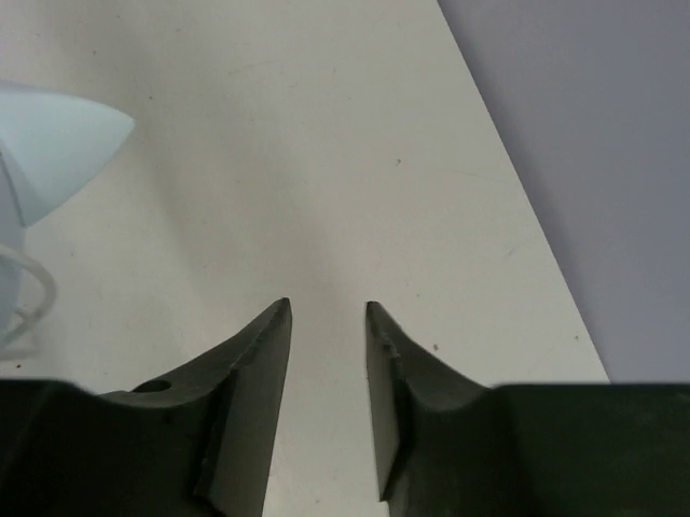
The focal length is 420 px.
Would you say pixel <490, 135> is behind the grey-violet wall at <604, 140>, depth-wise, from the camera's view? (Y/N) Y
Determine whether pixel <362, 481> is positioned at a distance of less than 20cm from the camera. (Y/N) N
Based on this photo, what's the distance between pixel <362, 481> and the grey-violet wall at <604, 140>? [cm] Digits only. 43
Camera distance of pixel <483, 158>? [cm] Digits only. 53
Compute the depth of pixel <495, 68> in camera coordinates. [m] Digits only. 0.54
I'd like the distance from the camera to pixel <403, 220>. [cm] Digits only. 46
